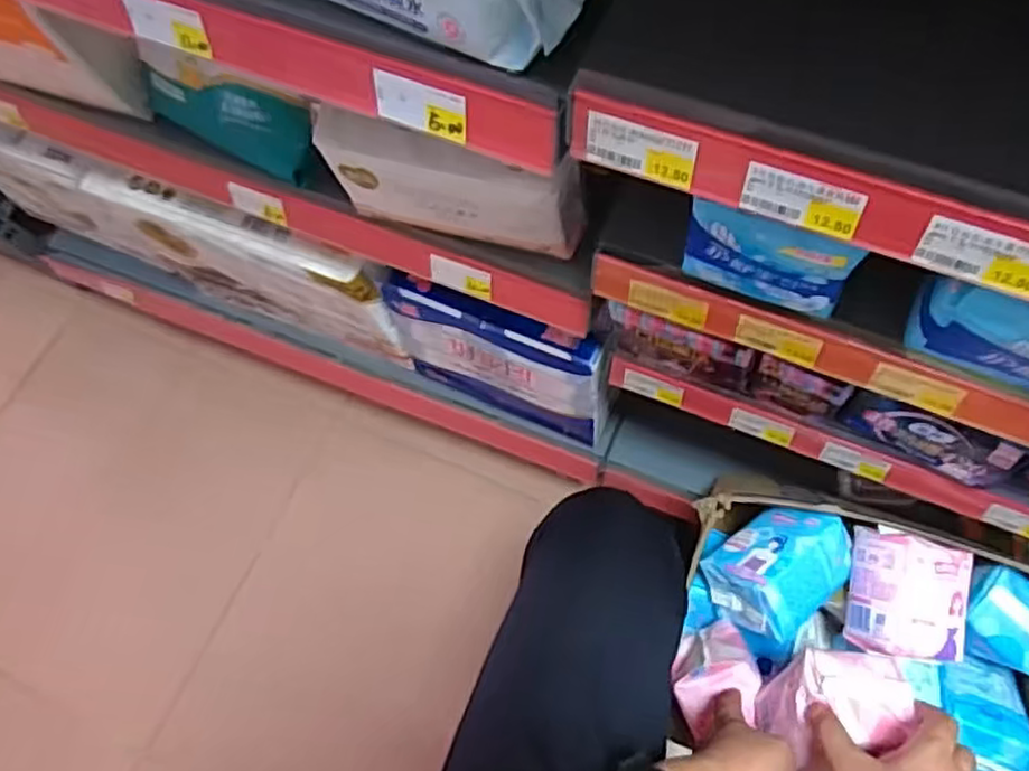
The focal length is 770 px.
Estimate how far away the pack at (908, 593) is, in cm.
71.5
